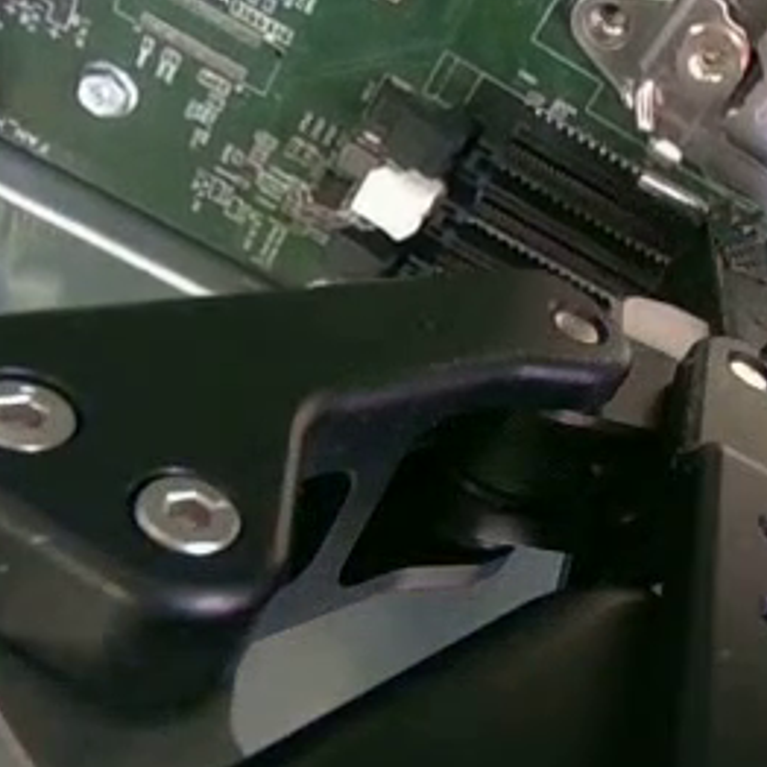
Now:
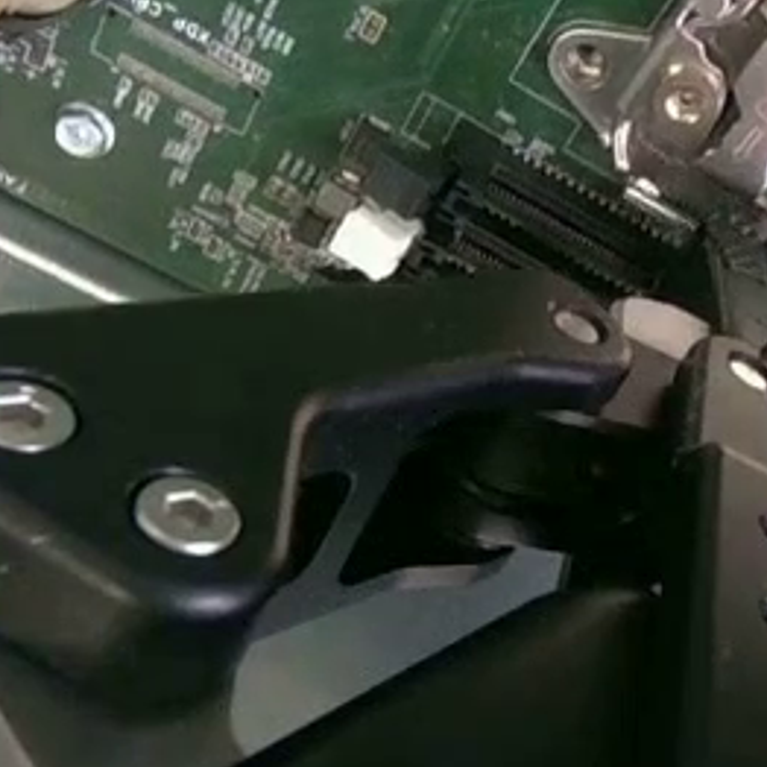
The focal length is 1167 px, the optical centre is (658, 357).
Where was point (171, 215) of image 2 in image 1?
[193, 176]
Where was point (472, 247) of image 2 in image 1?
[493, 208]
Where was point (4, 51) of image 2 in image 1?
[27, 9]
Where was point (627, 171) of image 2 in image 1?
[649, 132]
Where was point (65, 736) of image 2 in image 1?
on the gripper
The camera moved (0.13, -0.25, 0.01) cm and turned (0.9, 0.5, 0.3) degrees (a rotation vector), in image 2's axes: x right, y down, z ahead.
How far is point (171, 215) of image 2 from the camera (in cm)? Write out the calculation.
In image 1: (193, 176)
Lens distortion: small
With the camera's turn undone = (193, 176) rotated by (-0.9, -0.5, -0.3) degrees = (181, 197)
Parallax in y = 197 - 215 = -18 px
Pixels from centre = 197 - 357 = -160 px
Depth = (focal length * move down - pixels from centre * move ahead) / parallax = (1167 * (-0.25) - (-160) * 0.01) / (-18) = (-291.75 - (-1.6)) / (-18) = -290.15 / (-18) = 16.1 cm
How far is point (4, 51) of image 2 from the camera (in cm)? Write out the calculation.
In image 1: (27, 9)
Lens distortion: too large to triangulate
Estimated depth ~ 15.2 cm
